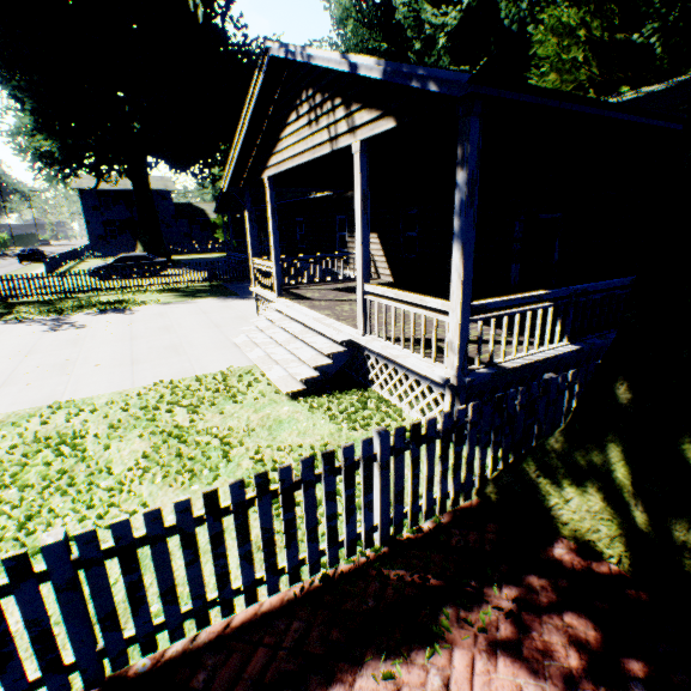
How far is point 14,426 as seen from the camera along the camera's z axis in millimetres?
6519

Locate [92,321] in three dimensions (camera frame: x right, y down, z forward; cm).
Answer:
(-922, -89, 1401)

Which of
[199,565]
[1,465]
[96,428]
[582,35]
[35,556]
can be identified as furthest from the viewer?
[582,35]

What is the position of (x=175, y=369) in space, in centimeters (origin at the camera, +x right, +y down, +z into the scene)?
(-398, 55, 901)

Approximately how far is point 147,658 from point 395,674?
6.20 feet

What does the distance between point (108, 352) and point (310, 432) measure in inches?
290

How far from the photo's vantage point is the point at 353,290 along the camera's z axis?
1300 cm

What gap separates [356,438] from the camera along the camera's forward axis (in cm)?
590

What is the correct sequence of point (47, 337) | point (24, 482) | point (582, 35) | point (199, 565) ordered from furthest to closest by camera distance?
point (582, 35) → point (47, 337) → point (24, 482) → point (199, 565)

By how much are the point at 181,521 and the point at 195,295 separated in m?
17.6

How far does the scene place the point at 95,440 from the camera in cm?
610

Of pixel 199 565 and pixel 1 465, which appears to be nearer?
pixel 199 565

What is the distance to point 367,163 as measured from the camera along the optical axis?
6529 millimetres

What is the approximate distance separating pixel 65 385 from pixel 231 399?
399 centimetres

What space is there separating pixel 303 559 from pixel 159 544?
1.30m

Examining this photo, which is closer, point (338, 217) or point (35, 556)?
point (35, 556)

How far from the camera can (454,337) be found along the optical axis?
17.0ft

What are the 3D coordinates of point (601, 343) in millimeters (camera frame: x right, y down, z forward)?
(4491, -48, 6694)

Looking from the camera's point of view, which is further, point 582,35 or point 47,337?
point 582,35

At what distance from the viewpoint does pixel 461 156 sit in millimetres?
4533

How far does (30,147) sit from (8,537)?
133 feet

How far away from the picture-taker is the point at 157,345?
10.9 metres

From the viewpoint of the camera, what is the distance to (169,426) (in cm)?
643
